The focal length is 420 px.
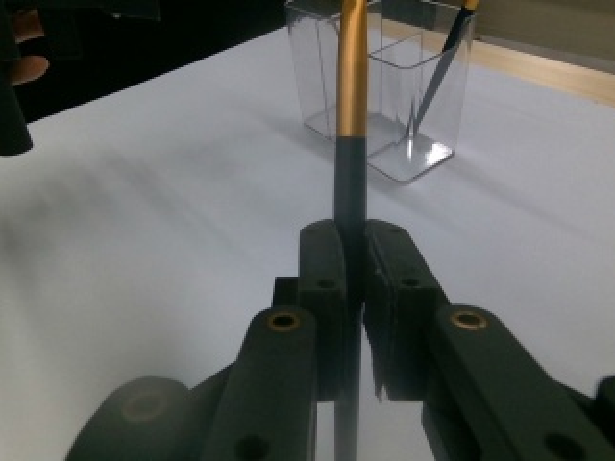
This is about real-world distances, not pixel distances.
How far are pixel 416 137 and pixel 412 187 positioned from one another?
0.036 metres

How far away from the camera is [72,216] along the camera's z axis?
0.319 metres

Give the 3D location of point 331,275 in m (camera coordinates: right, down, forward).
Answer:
(0.004, 0.008, 0.071)

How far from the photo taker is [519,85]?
0.369 m

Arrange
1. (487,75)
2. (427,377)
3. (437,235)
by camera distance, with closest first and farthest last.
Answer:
1. (427,377)
2. (437,235)
3. (487,75)

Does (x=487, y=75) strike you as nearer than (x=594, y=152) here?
No

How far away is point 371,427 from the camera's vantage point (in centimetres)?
18.0

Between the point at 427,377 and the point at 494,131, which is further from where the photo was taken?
the point at 494,131

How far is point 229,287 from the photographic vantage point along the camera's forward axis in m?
0.247

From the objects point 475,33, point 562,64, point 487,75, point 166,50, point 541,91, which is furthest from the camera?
point 475,33

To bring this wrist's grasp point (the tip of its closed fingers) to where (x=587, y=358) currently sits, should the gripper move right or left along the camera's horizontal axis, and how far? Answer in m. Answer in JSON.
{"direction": "right", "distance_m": 0.117}

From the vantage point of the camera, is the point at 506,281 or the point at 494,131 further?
the point at 494,131

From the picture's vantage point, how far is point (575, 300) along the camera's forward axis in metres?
0.210

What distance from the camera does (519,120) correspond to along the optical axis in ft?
1.083

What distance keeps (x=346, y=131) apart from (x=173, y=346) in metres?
0.179

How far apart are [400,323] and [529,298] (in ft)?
0.573

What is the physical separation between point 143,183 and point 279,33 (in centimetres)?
31.4

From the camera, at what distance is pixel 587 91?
38.1 cm

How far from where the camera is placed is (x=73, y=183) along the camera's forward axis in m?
0.352

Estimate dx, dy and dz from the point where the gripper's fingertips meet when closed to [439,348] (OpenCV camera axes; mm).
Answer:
(10, 12, -48)

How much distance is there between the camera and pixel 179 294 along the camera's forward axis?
0.248m

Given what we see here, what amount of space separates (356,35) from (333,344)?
0.060 meters

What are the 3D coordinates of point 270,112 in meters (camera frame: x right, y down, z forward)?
(-0.035, -0.111, 0.393)

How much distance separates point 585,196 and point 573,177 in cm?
2.0

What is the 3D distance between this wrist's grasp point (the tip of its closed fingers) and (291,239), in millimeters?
157

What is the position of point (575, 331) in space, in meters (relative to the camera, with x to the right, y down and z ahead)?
(0.129, 0.049, 0.198)

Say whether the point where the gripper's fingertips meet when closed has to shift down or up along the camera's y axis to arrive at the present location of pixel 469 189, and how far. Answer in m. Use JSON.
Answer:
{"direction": "up", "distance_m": 0.034}
